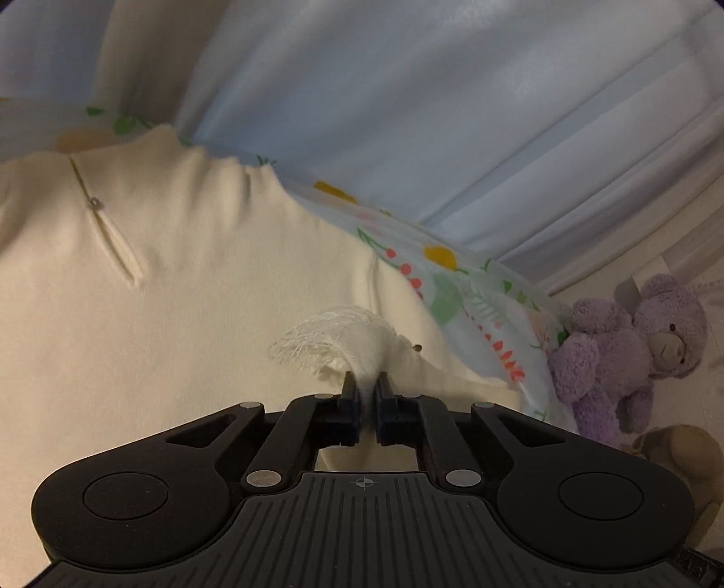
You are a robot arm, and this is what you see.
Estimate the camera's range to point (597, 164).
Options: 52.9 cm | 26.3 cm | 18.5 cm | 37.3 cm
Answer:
37.3 cm
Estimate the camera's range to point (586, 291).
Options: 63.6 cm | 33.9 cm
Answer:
63.6 cm
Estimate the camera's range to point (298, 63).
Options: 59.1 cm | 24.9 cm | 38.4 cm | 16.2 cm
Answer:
24.9 cm
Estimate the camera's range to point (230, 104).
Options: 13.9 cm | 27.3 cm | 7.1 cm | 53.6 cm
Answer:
27.3 cm
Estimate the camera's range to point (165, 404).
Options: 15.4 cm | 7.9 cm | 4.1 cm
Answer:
15.4 cm
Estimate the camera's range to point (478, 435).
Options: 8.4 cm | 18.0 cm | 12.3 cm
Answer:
8.4 cm
